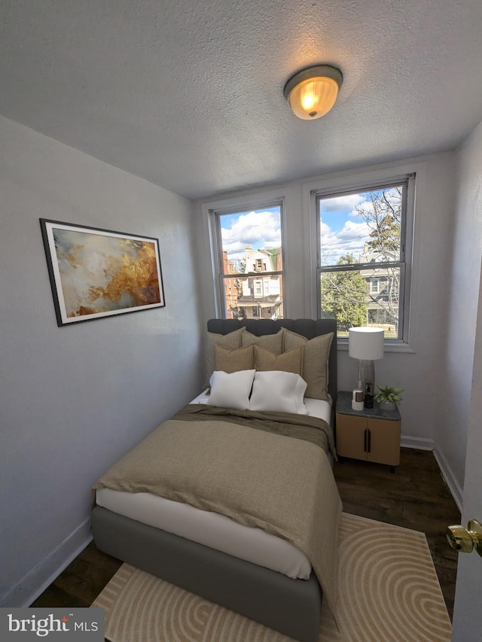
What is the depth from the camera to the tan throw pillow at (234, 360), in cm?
244.3
